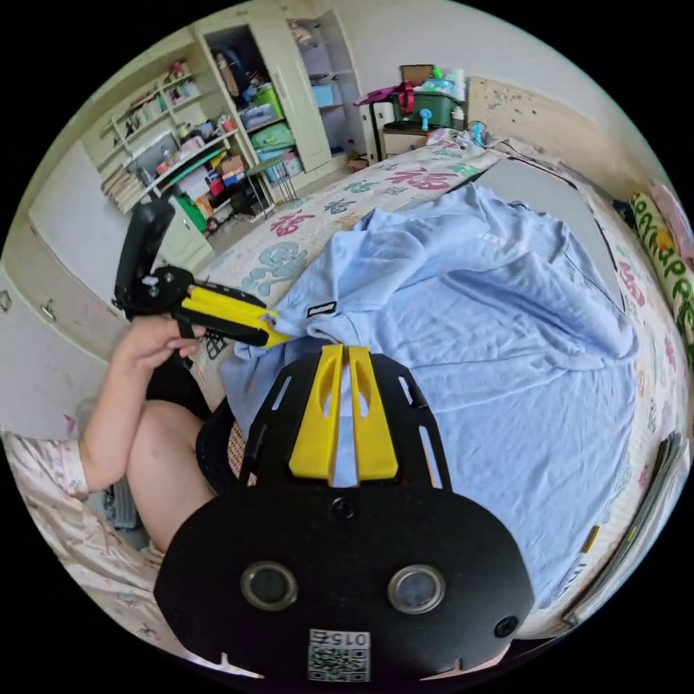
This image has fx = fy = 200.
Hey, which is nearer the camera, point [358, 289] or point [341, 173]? point [358, 289]
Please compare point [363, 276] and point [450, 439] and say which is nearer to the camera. point [450, 439]
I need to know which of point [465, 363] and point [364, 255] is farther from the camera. point [364, 255]
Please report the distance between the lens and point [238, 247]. 83.2 cm
